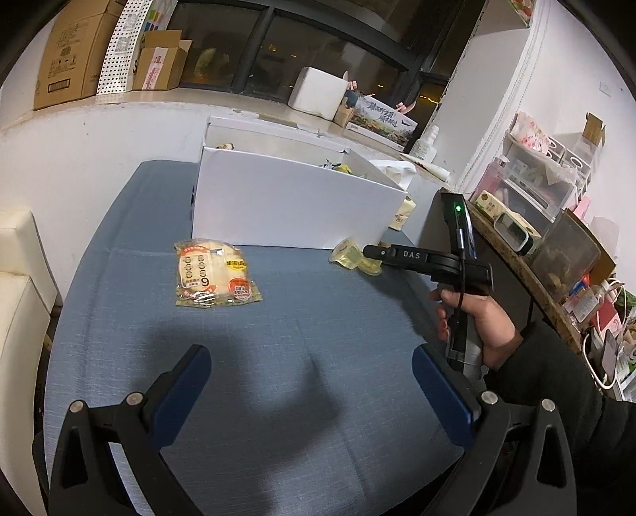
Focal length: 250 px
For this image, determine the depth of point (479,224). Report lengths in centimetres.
Around 58.0 centimetres.
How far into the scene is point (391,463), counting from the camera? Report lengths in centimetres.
Around 16.1 centimetres.
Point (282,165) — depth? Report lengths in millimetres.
Around 238 millimetres.
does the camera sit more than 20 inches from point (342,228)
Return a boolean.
False
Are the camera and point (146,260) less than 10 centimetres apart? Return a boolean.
False
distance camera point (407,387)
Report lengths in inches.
Around 9.0 inches.
